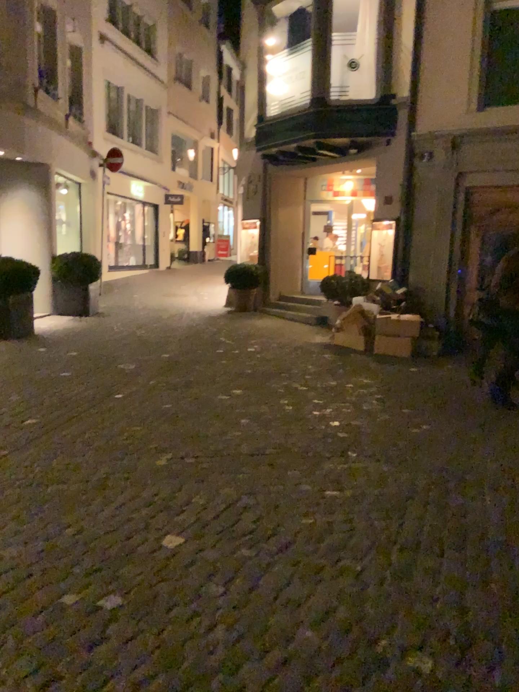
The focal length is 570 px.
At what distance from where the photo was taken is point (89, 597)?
2.24 metres

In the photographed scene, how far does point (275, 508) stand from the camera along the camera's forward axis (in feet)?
10.1

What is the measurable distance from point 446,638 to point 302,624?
1.73ft

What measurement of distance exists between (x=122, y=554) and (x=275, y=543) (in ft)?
2.33

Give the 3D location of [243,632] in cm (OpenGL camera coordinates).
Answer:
(-6, -107, -207)

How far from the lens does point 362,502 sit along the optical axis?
319 centimetres

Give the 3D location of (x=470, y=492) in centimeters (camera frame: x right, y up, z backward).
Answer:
(128, -92, -343)

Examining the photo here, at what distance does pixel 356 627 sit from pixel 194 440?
2.19 metres

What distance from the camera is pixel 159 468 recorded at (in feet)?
11.8

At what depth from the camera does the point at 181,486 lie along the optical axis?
3320 mm

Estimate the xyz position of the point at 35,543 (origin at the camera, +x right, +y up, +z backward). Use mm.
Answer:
(-1034, -949, -2639)

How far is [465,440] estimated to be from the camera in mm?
4426

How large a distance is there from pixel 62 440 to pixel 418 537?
2.50 meters

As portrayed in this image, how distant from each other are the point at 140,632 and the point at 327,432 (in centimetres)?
263

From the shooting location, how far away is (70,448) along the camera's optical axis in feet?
12.7

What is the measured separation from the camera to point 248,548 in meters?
2.64

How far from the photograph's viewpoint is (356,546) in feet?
8.89
